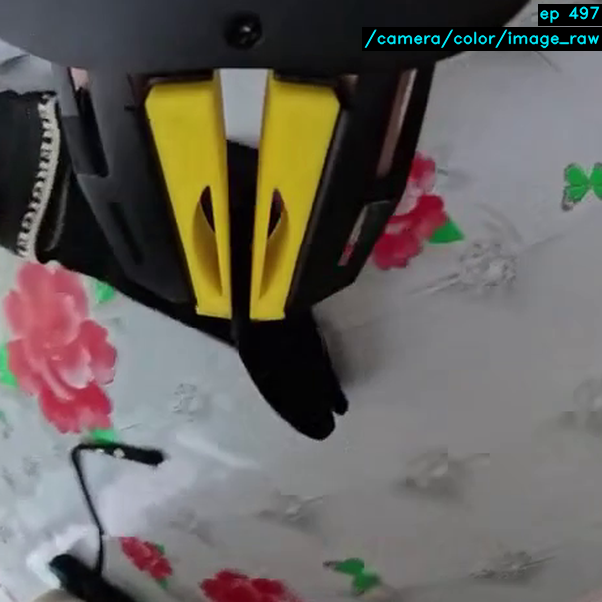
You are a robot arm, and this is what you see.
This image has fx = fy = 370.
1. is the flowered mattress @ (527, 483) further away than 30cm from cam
No
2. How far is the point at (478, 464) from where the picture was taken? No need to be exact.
22cm
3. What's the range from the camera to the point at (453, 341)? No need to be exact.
21cm
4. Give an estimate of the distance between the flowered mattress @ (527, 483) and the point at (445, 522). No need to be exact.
6cm
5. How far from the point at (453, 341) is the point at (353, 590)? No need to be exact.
24cm
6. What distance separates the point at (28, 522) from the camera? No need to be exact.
44cm
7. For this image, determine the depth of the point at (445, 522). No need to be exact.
23cm
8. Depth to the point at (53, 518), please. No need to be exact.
40cm
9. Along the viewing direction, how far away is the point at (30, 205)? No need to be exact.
27cm
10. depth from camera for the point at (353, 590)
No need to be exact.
27cm
